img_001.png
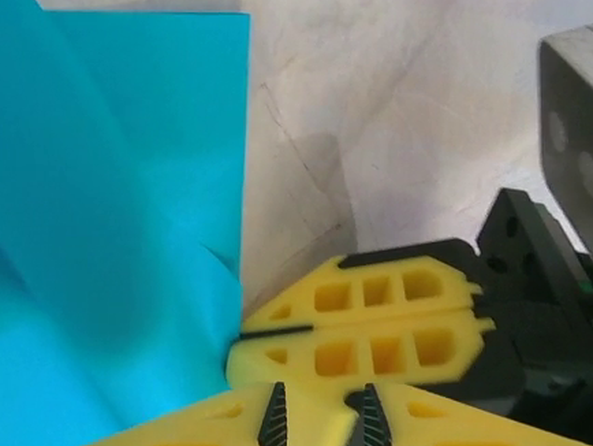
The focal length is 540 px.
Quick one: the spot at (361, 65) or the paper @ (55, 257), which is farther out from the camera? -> the spot at (361, 65)
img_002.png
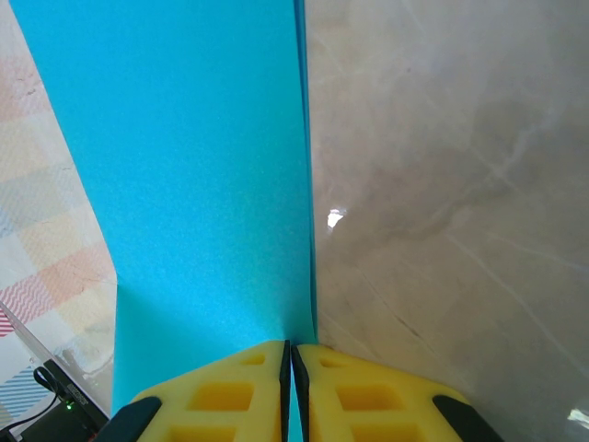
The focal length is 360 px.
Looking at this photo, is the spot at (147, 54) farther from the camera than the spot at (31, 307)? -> nope
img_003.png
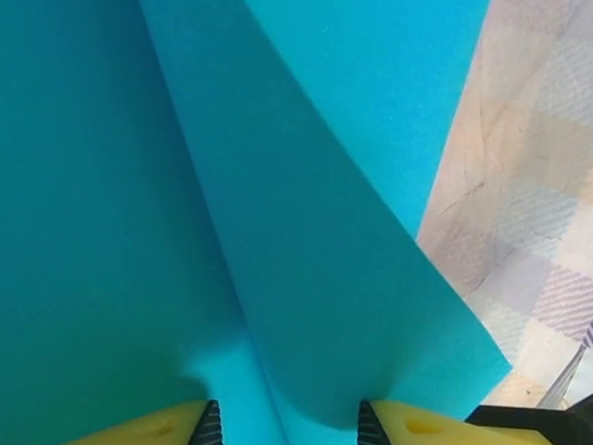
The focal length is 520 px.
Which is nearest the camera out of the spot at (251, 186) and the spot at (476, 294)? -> the spot at (251, 186)
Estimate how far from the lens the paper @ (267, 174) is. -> 7.2 centimeters
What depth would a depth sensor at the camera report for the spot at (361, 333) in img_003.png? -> 8.8 centimeters
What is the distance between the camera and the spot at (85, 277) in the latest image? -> 6.3 centimeters
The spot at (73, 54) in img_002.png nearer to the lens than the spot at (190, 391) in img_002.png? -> nope
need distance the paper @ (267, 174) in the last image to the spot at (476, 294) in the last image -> 14.8 centimeters
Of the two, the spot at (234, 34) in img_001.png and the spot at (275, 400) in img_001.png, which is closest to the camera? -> the spot at (275, 400) in img_001.png
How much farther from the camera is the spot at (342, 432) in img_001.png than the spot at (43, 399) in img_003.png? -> 5.3 centimeters
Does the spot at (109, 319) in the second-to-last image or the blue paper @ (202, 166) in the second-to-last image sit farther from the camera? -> the spot at (109, 319) in the second-to-last image
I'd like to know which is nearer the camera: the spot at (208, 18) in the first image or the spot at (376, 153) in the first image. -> the spot at (208, 18) in the first image
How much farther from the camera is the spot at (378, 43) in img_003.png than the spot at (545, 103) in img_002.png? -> 4.7 centimeters
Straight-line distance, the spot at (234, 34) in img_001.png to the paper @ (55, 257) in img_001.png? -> 5.7 centimeters
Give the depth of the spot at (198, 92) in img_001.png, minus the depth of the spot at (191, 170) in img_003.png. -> 4.3 centimeters
